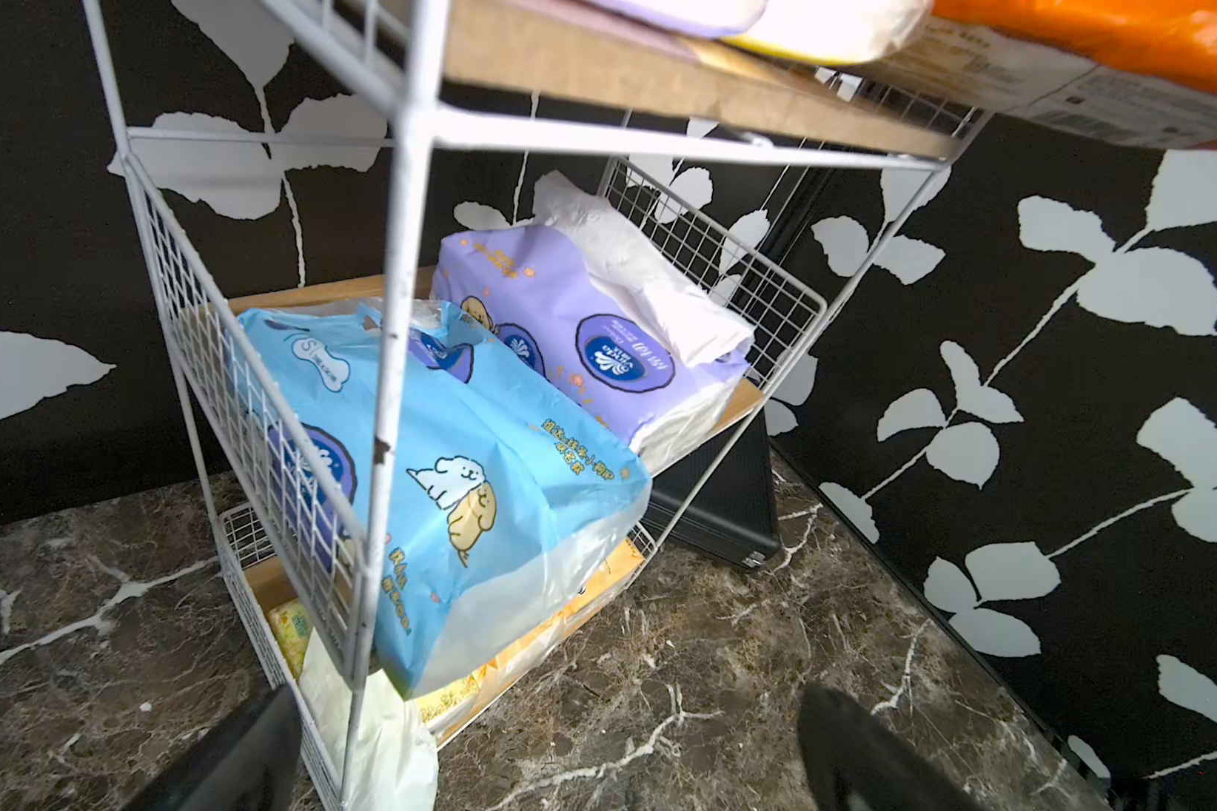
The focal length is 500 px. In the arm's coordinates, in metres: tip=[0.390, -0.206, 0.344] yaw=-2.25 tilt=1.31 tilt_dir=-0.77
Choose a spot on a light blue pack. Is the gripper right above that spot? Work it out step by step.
Light blue pack: pixel (519, 485)
Going straight down, the gripper lands: below the image
Offset right in the image: about -0.006 m
Offset up in the image: about 0.070 m
Image right, in the arm's axes = (cos(yaw), sin(yaw)) = (cos(-2.25), sin(-2.25)) = (-0.628, -0.778)
Image up, in the arm's axes = (-sin(yaw), cos(yaw)) = (0.778, -0.628)
Move = offset right * image right + offset up * image up = -0.006 * (-0.628, -0.778) + 0.070 * (0.778, -0.628) = (0.058, -0.039) m
Goal = tip + move = (0.390, -0.206) + (0.058, -0.039) = (0.448, -0.245) m
Distance to move = sqrt(0.058^2 + (-0.039)^2) = 0.070 m
Lined up (within 0.02 m)? 0.070 >= 0.02, so no
